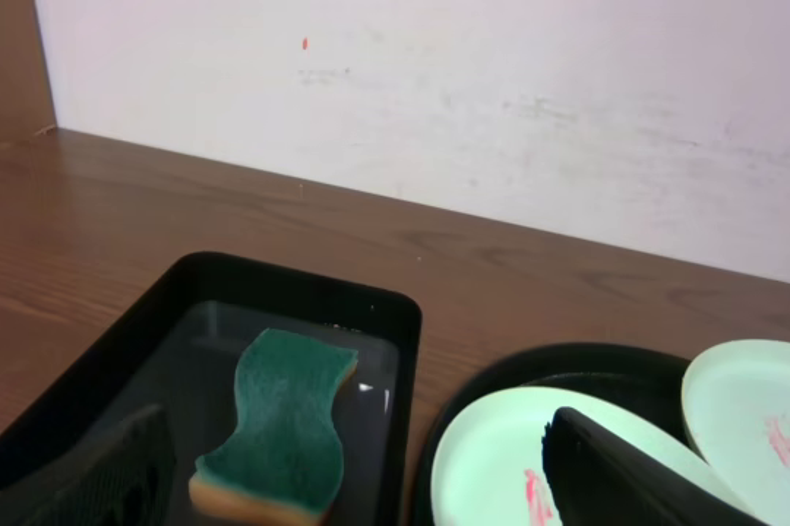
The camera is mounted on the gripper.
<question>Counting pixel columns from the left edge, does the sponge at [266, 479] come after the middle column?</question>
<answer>no</answer>
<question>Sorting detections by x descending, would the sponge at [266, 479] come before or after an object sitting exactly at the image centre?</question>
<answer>after</answer>
